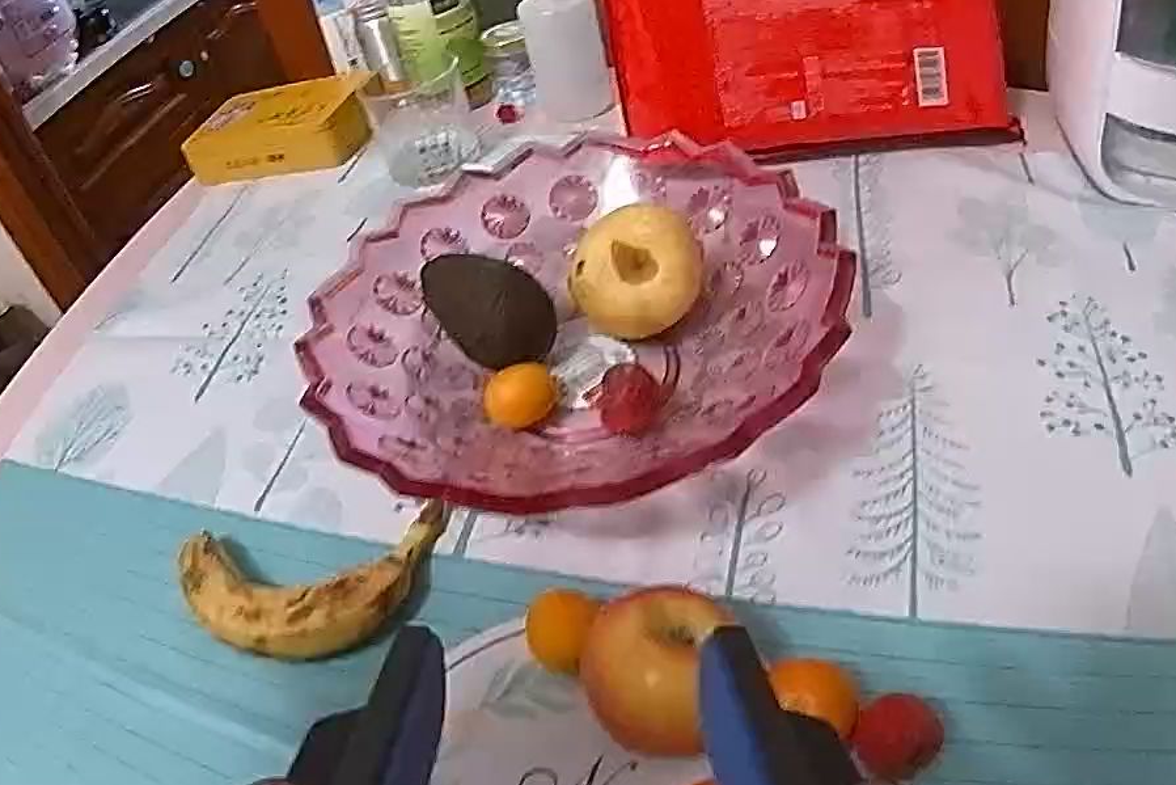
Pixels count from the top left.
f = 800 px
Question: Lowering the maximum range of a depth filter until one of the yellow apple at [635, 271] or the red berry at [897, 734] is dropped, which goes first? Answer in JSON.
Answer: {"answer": "the yellow apple"}

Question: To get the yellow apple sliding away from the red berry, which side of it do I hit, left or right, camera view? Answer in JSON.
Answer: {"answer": "right"}

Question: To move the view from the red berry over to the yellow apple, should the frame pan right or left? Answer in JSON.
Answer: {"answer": "left"}

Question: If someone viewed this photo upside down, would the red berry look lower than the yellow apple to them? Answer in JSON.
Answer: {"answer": "no"}

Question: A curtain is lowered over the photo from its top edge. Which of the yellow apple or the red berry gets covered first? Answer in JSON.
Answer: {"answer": "the yellow apple"}

